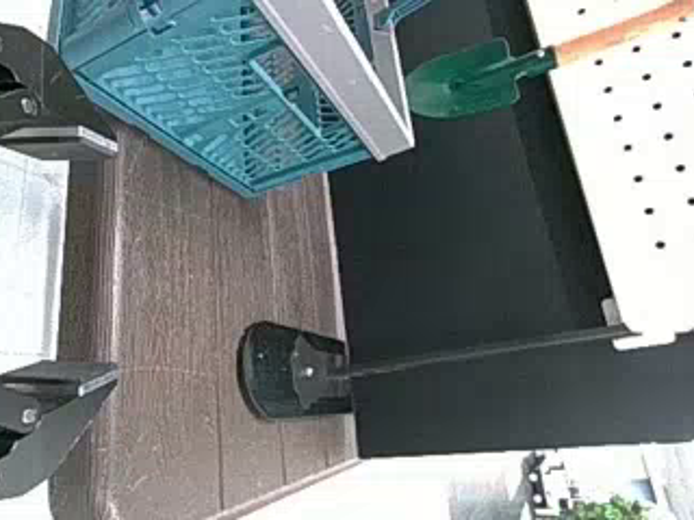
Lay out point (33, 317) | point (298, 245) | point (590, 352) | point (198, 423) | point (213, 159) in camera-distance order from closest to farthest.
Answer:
point (198, 423), point (213, 159), point (590, 352), point (298, 245), point (33, 317)

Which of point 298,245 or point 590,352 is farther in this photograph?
point 298,245

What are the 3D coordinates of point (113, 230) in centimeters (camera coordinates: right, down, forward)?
(-14.5, -1.8, 28.2)

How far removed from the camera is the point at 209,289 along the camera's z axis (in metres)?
0.35

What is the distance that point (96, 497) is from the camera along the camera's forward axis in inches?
9.30

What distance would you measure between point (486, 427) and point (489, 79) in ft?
1.06

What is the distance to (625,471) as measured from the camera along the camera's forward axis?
1936 mm

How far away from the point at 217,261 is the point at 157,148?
3.83 inches

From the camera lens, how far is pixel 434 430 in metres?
0.49

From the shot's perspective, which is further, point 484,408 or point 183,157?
point 484,408

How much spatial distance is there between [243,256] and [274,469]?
179 millimetres

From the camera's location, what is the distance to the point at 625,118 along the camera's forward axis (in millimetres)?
425

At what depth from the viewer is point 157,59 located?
274 mm

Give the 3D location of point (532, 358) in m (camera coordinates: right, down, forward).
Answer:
(0.176, 0.094, 0.461)

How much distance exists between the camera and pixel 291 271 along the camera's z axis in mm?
480

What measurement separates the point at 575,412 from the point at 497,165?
254 mm

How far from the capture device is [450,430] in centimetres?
48.3

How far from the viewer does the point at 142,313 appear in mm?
287

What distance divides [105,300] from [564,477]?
2.22 metres

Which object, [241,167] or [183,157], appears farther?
[241,167]

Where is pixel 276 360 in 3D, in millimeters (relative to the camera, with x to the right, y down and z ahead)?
(-62, 87, 406)

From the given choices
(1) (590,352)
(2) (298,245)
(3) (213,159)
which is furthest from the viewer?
(2) (298,245)

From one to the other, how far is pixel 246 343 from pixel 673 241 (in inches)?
13.84
